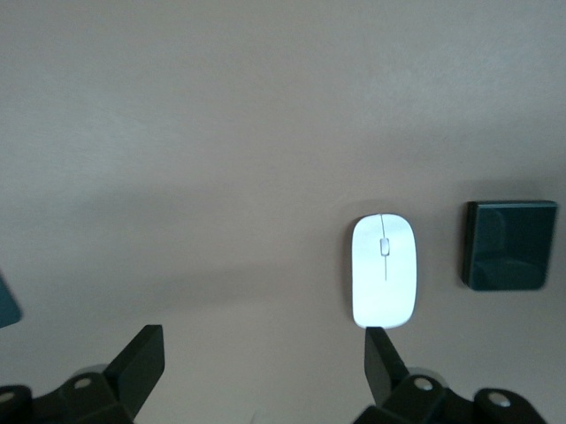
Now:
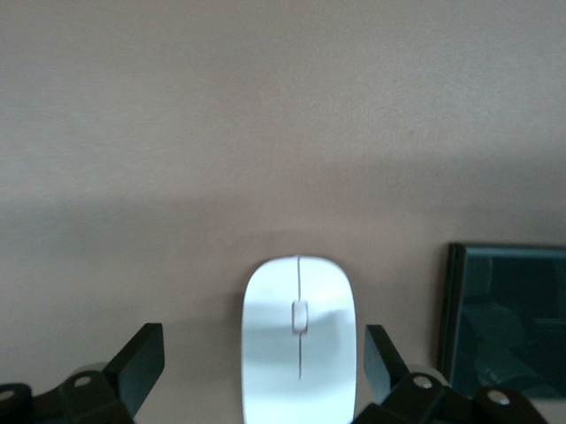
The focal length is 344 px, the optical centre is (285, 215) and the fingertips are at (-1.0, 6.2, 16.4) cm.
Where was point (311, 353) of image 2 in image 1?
[392, 267]
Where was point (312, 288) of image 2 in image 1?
[391, 230]
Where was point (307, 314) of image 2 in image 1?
[388, 245]
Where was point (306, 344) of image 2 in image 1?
[389, 261]
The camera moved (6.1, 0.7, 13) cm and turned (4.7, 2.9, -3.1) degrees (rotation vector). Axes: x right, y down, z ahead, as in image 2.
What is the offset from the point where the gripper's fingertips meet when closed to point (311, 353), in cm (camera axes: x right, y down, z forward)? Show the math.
Match in image 1: (392, 267)
Lens distortion: small
Without the rotation = (392, 267) rotated by (-4.7, -2.9, 3.1) degrees = (371, 301)
Shift in x = 371 - 311 = 60 px
Pixels from centre = 371 - 285 = 86 px
Depth = (focal length * move right - pixels from centre * move ahead) / shift = (344 * 6.1 - 86 * 13) / 60 = (2098.4 - 1118) / 60 = 980.4 / 60 = 16.3 cm
Right of the camera = (x - centre x) * depth / focal length = (311 - 285) * 16.3 / 344 = 1.2 cm
Down from the camera = (y - centre y) * depth / focal length = (353 - 215) * 16.3 / 344 = 6.5 cm
Offset = (right, down, depth) - fingertips = (1.2, 6.5, 16.3) - (-1.0, 6.2, 16.4) = (2.2, 0.3, -0.1) cm
Between the fingers? maybe
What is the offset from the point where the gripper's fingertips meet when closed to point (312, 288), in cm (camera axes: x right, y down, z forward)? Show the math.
Match in image 1: (391, 230)
Lens distortion: small
Without the rotation = (391, 230) rotated by (-4.7, -2.9, 3.1) degrees = (371, 263)
Shift in x = 371 - 312 = 59 px
Pixels from centre = 371 - 285 = 86 px
Depth = (focal length * move right - pixels from centre * move ahead) / shift = (344 * 6.1 - 86 * 13) / 59 = (2098.4 - 1118) / 59 = 980.4 / 59 = 16.6 cm
Right of the camera = (x - centre x) * depth / focal length = (312 - 285) * 16.6 / 344 = 1.3 cm
Down from the camera = (y - centre y) * depth / focal length = (288 - 215) * 16.6 / 344 = 3.5 cm
Offset = (right, down, depth) - fingertips = (1.3, 3.5, 16.6) - (-1.0, 6.2, 16.4) = (2.3, -2.7, 0.2) cm
Between the fingers? no
